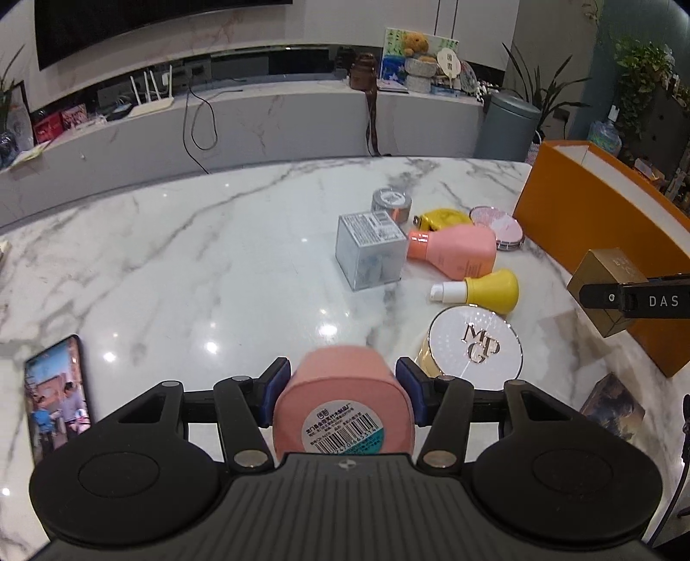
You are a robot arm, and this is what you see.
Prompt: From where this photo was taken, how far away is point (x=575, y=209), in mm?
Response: 276

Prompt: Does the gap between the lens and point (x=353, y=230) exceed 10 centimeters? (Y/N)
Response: Y

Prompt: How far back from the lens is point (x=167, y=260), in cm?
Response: 28.2

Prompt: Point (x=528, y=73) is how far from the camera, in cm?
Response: 123.9

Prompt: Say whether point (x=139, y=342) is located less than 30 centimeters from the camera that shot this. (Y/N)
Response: Y

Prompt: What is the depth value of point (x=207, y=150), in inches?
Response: 45.3

